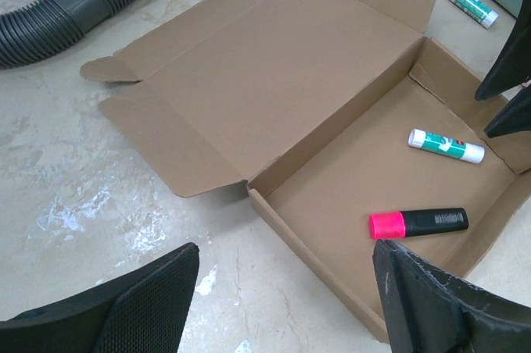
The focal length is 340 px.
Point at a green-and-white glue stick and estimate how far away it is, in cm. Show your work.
Location: (432, 142)
Edges: (410, 136), (483, 156)
Apparent size = sqrt((483 - 410)^2 + (156 - 136)^2) = 76 px
Actual size: about 8.4 cm
Distance = focal length * actual size / apparent size = 340 * 8.4 / 76 = 37.6 cm
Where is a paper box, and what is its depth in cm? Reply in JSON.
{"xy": [280, 98], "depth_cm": 33.3}
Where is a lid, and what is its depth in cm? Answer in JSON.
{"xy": [249, 66], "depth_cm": 35.5}
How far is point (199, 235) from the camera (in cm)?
32.9
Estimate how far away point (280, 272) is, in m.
0.328
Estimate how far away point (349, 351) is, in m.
0.313
